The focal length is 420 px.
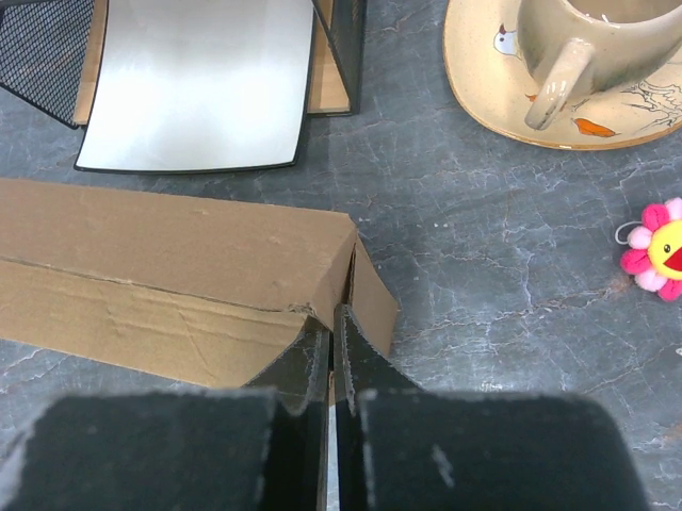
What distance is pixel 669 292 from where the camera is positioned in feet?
0.909

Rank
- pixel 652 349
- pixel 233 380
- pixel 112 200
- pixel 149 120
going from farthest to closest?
pixel 149 120, pixel 652 349, pixel 112 200, pixel 233 380

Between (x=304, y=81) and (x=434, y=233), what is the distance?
6.46 inches

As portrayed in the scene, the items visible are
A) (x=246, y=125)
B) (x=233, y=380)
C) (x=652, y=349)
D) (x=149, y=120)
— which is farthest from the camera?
(x=149, y=120)

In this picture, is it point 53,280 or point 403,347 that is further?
point 403,347

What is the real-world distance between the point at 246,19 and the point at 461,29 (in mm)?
190

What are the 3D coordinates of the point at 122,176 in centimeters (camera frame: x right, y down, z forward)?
(-21.3, -7.9, 40.7)

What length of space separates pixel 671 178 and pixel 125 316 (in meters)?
0.360

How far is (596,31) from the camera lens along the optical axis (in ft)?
0.768

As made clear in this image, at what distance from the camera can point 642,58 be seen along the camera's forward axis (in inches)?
9.55

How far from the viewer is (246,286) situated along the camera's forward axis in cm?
13.9

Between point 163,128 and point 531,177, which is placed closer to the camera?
point 531,177

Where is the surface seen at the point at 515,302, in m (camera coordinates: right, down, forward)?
(0.130, 0.034, 0.307)

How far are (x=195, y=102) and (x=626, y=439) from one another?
42.3cm

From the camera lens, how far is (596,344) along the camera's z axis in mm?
290

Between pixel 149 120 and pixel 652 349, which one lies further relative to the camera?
pixel 149 120

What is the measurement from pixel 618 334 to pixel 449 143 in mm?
188

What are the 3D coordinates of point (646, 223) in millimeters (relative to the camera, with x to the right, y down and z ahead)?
(206, -22, 277)

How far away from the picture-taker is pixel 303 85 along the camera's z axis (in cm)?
34.2

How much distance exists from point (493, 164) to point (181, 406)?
0.334m

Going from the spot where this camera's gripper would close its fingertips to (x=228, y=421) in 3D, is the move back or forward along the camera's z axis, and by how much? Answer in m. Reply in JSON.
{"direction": "back", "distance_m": 0.116}

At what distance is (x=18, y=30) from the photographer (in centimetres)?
47.6

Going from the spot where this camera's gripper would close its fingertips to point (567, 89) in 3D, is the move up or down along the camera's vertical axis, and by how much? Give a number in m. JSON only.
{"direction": "up", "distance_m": 0.119}

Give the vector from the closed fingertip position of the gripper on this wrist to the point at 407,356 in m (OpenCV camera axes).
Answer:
(0.054, 0.055, 0.169)

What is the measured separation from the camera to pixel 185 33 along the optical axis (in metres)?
0.388

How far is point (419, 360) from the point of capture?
0.315 meters

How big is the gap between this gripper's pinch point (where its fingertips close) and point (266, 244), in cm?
3.7
